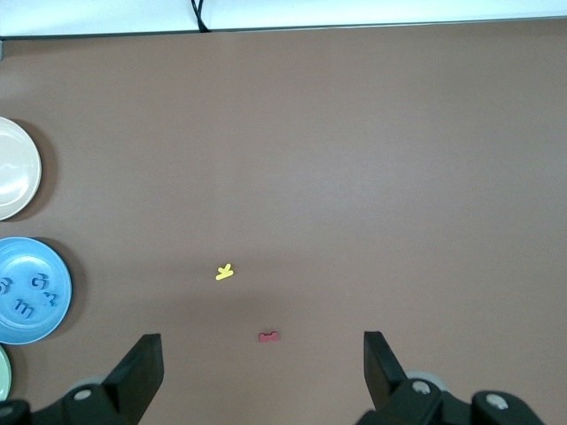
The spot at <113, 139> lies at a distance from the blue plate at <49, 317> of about 36 cm.
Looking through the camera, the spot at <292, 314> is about 64 cm away.
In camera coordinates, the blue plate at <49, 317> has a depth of 64 cm.
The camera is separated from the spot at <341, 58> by 64 cm.
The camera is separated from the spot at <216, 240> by 64 cm.
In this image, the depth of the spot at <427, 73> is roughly 63 cm.
